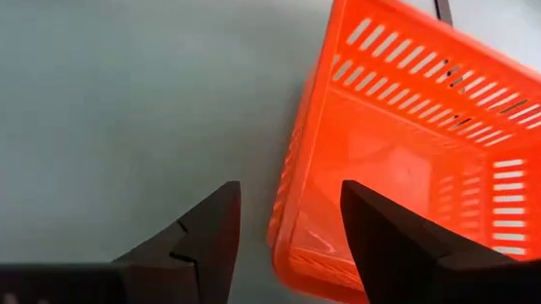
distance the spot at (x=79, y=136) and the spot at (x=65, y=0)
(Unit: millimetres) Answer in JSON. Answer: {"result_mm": 68}
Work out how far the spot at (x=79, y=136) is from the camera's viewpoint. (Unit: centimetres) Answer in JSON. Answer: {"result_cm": 13.6}
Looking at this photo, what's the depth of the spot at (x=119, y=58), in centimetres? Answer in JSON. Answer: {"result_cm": 14.9}
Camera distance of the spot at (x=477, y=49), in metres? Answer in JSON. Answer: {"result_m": 0.134}
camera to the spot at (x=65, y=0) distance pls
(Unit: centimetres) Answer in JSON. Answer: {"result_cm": 14.7}
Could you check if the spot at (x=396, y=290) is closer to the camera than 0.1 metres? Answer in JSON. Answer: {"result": true}
